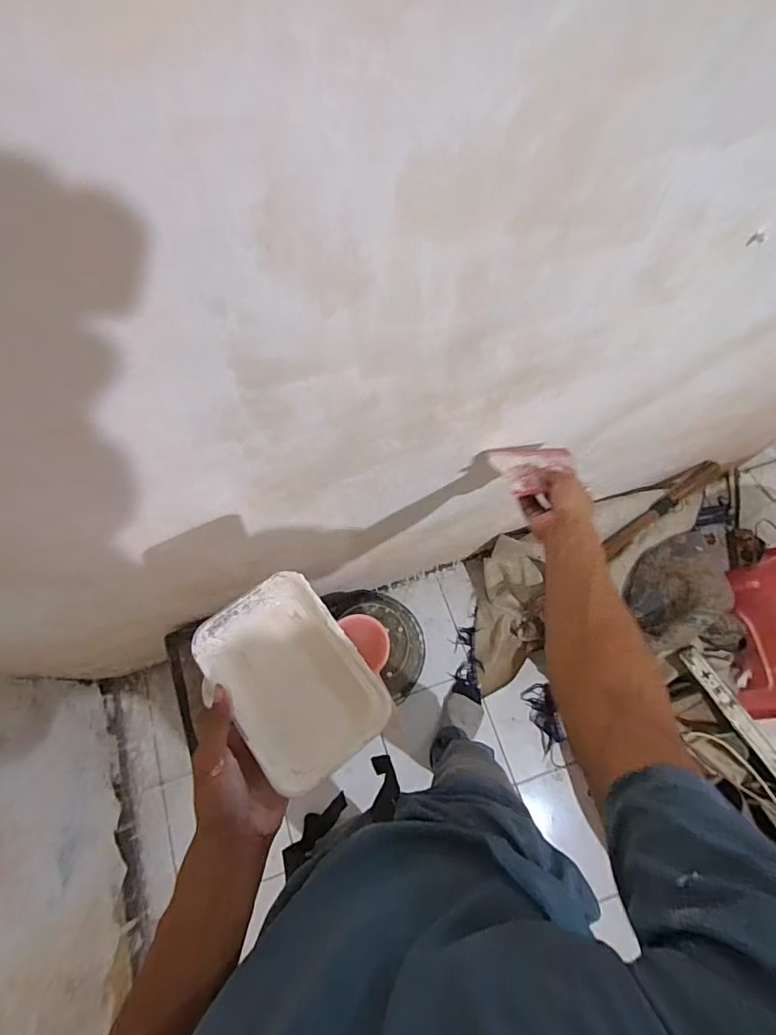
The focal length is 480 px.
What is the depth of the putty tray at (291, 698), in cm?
43.6
